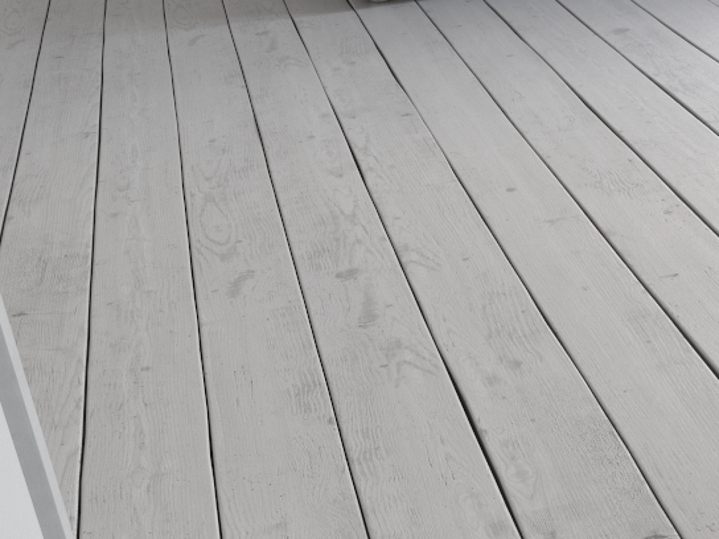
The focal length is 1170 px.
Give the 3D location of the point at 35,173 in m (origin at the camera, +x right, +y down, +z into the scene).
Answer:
(-0.68, -0.20, 2.47)

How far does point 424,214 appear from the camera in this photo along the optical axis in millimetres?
2113

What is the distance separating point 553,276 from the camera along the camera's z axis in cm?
187

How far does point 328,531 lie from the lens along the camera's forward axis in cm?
141

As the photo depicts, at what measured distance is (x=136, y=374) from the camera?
1756 mm

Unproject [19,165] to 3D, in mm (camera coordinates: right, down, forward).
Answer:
(-724, -221, 2520)

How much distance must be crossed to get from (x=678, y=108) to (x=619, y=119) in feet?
0.43

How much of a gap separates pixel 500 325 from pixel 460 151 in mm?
664

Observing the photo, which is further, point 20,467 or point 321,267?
point 321,267

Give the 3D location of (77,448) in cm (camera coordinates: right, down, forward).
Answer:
(-38, 24, 161)

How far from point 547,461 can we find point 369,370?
1.09 feet

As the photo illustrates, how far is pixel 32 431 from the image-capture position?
3.66 feet

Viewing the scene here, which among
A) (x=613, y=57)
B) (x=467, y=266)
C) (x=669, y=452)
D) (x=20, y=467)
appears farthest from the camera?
(x=613, y=57)

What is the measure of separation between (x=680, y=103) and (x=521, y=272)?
78 centimetres

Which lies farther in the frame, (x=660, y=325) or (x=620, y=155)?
(x=620, y=155)

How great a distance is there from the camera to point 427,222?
2.08 m

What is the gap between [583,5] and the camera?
3.08 metres

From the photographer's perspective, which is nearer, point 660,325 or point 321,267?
point 660,325

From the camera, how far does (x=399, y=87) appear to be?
2.69 m

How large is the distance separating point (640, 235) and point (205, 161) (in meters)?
0.93

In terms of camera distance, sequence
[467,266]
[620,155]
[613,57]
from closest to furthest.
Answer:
[467,266] → [620,155] → [613,57]

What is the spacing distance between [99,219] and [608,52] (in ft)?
4.16

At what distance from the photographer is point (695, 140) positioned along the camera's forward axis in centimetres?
227
